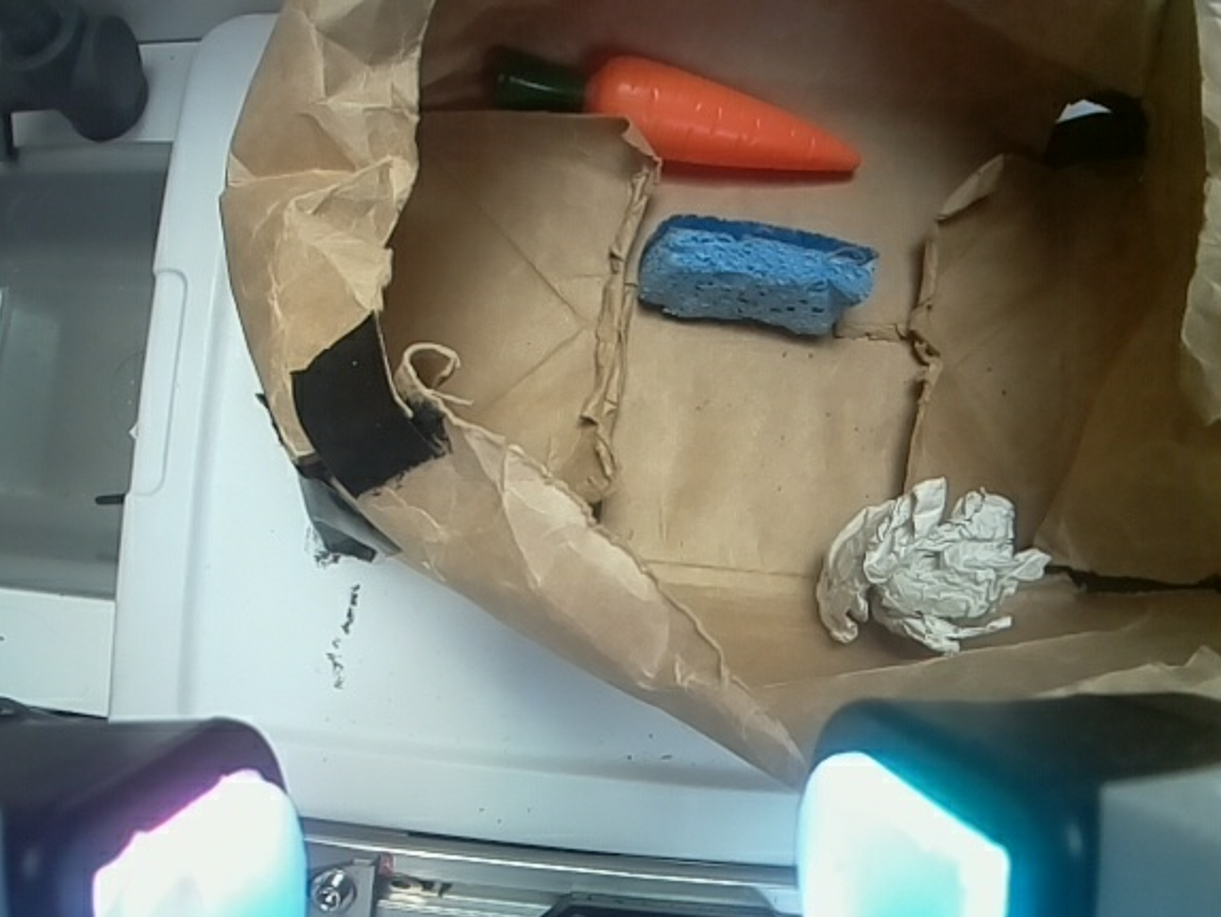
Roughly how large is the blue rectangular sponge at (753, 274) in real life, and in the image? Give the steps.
Actual size ≈ 7.1 cm
Endpoints: (642, 259), (869, 291)
Size in the image = √((869 − 642)² + (291 − 259)²) = 229 px
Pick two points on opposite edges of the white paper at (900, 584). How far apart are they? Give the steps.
Actual size ≈ 5.7 cm
Endpoints: (823, 622), (1013, 531)
Size in the image = √((1013 − 823)² + (622 − 531)²) = 211 px
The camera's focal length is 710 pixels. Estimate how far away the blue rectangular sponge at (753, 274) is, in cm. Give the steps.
Distance = focal length × actual size / size in the image = 710 × 7.1 / 229 = 22.0 cm
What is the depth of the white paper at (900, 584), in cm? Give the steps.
Distance = focal length × actual size / size in the image = 710 × 5.7 / 211 = 19.2 cm
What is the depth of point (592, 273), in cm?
24.0
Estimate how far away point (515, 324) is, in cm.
24.3
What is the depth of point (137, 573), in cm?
25.3
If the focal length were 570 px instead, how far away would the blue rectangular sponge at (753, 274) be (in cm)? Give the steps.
Distance = focal length × actual size / size in the image = 570 × 7.1 / 229 = 17.7 cm
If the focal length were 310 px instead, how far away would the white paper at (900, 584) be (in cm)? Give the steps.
Distance = focal length × actual size / size in the image = 310 × 5.7 / 211 = 8.4 cm
